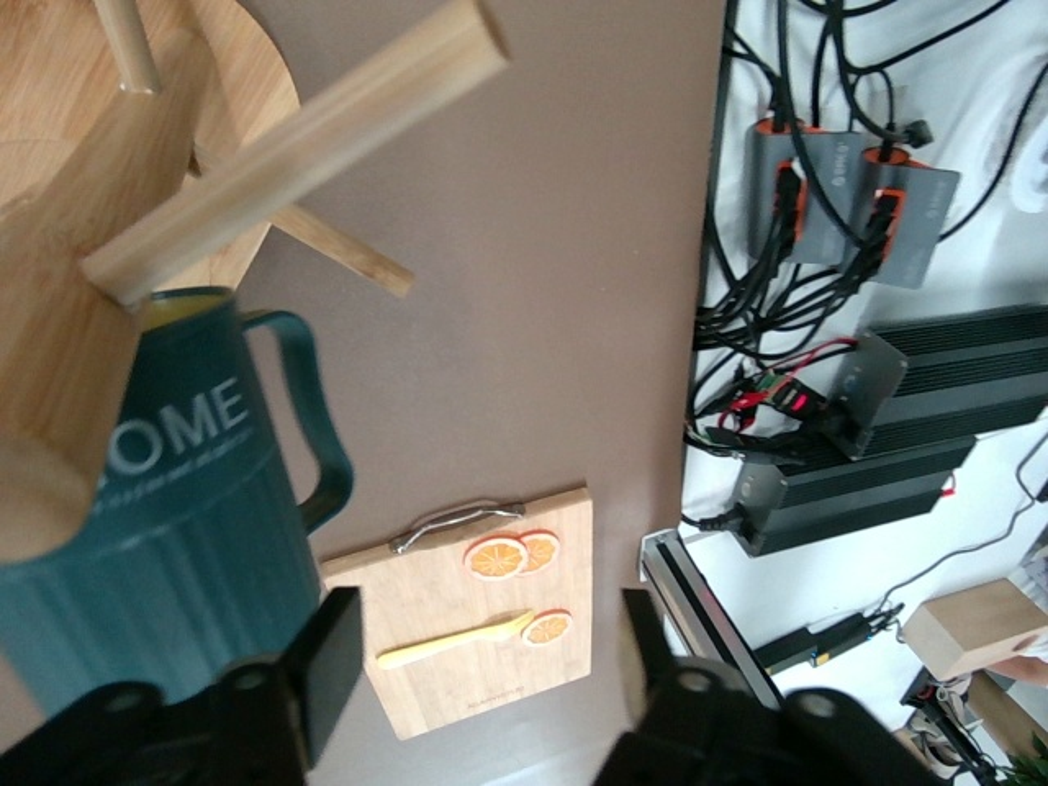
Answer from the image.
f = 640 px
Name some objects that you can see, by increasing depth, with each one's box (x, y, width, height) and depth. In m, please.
1. teal mug: [0, 288, 354, 428]; 0.142 m
2. wooden mug rack: [0, 0, 506, 560]; 0.156 m
3. gray electronic box: [745, 121, 118, 146]; 0.395 m
4. gray electronic box: [853, 149, 107, 139]; 0.439 m
5. orange slice: [463, 535, 66, 46]; 0.563 m
6. wooden cutting board: [323, 488, 270, 252]; 0.571 m
7. orange slice: [519, 531, 41, 44]; 0.578 m
8. yellow spoon: [377, 611, 158, 59]; 0.645 m
9. orange slice: [521, 609, 50, 38]; 0.672 m
10. cardboard box: [902, 580, 146, 100]; 1.037 m

